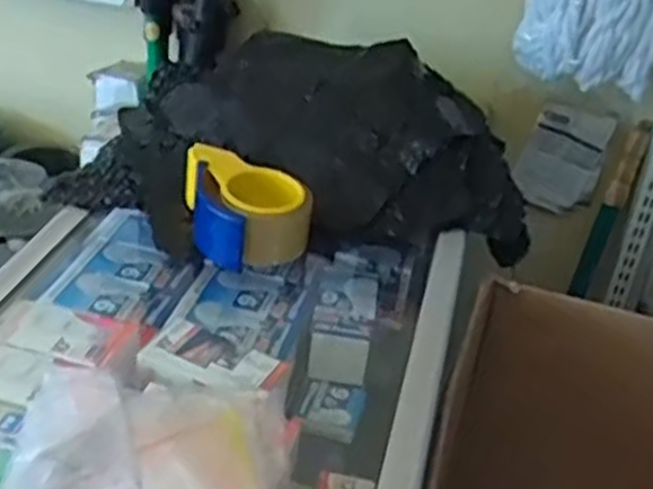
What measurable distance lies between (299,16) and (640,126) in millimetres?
544

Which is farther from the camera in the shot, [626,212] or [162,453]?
[626,212]

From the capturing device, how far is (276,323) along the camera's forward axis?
33.37 inches

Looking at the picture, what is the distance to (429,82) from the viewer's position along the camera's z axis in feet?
3.36

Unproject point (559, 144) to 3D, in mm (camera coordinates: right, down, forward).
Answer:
(359, -154, 1312)

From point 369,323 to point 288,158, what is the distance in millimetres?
198

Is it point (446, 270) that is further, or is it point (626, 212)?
point (626, 212)

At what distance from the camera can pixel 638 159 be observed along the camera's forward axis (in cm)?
129.4

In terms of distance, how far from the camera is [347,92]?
3.302 feet

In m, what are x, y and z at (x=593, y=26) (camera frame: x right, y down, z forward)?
(0.365, -0.298, 1.163)

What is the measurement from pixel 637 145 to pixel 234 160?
27.89 inches

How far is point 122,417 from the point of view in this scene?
0.53 m

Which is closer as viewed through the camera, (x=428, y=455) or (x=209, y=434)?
(x=209, y=434)

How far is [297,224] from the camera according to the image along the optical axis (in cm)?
84.0

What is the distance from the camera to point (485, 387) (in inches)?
40.38

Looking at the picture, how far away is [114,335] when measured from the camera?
71.0cm

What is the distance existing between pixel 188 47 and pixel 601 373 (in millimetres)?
734

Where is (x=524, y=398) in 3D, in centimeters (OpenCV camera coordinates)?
(23.7, 18.4, 102.0)

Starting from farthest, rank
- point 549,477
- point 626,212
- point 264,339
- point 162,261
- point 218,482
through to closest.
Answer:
point 626,212 > point 549,477 > point 162,261 > point 264,339 > point 218,482

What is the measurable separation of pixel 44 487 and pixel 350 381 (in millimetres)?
408

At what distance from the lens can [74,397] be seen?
0.56 metres

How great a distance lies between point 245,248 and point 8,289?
21.1cm

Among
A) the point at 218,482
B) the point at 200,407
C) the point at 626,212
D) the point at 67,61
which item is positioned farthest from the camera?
the point at 67,61
